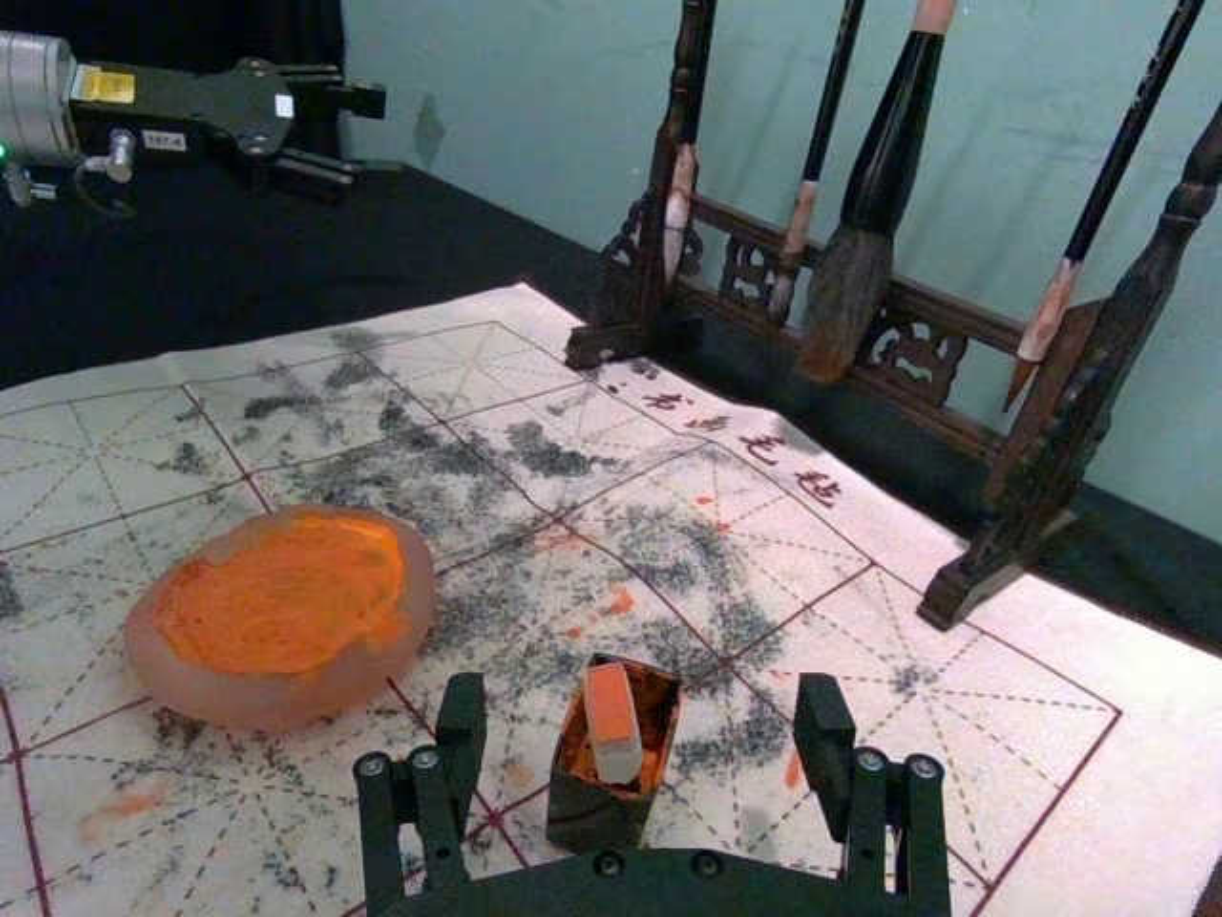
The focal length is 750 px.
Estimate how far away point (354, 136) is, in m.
0.94
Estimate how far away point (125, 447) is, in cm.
34.0
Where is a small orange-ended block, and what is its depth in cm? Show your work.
Location: (604, 682)
Edges: (600, 665), (624, 781)
Span in pixels = √((624 - 600)² + (781 - 665)²) = 118 px
Real span ≈ 2.7 cm
Distance = focal length · real span / span in pixels = 750 · 2.7 / 118 = 17.2 cm
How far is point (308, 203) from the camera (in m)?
0.68
